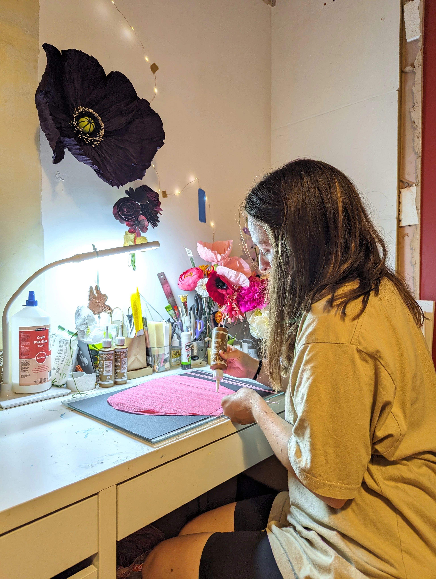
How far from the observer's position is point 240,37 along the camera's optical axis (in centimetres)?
177

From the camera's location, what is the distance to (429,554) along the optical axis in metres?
0.60

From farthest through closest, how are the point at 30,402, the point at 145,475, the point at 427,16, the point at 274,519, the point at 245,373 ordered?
the point at 427,16 > the point at 245,373 > the point at 30,402 > the point at 274,519 > the point at 145,475

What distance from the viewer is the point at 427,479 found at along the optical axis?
64 centimetres

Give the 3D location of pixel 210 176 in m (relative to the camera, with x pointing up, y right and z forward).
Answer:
(0.50, -0.03, 1.66)

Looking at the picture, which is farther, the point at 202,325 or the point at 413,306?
the point at 202,325

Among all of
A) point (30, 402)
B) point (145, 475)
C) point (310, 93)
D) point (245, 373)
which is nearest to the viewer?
point (145, 475)

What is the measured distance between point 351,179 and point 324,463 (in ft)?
4.59

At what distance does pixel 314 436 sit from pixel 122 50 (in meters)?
1.39

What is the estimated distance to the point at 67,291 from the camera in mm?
1212

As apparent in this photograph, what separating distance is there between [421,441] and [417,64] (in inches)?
57.2

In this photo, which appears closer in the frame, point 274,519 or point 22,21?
point 274,519

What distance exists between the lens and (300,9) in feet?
5.93

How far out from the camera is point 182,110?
1.53 meters

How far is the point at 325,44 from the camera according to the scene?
1.72 meters

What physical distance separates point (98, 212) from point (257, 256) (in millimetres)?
722

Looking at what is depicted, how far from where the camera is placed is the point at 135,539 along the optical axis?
1.04m

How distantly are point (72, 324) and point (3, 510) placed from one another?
75 centimetres

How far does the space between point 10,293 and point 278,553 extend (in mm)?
946

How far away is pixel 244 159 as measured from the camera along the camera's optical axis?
1822 millimetres

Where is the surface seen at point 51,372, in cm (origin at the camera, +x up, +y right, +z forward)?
(-25, -50, 111)

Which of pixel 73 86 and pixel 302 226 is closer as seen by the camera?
pixel 302 226

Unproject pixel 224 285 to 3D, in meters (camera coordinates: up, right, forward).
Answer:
(0.02, 0.02, 1.34)
